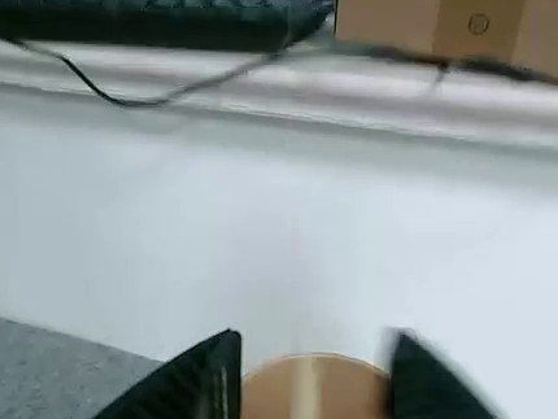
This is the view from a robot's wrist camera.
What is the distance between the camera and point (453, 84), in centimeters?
29 cm

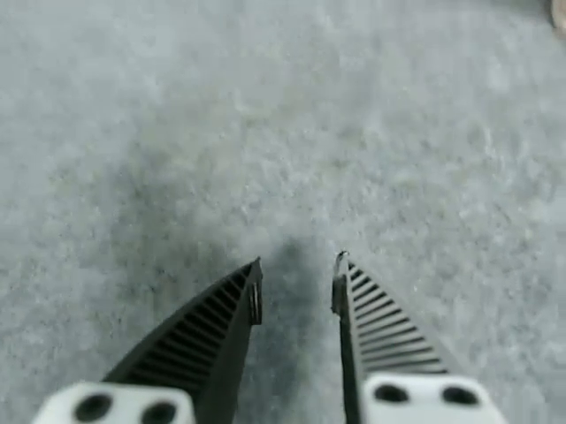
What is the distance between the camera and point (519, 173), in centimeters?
15 cm

